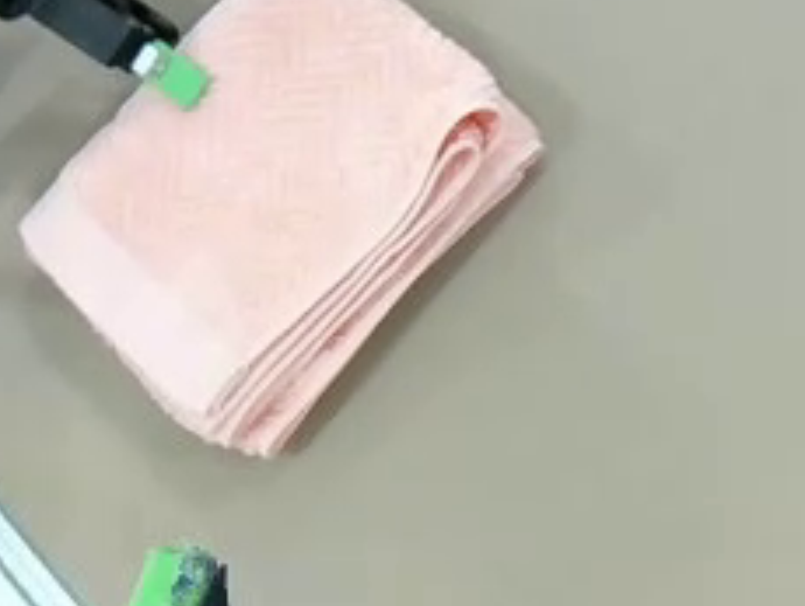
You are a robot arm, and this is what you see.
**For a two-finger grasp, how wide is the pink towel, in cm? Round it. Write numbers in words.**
seventeen centimetres

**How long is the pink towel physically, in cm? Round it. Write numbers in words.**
twenty-five centimetres

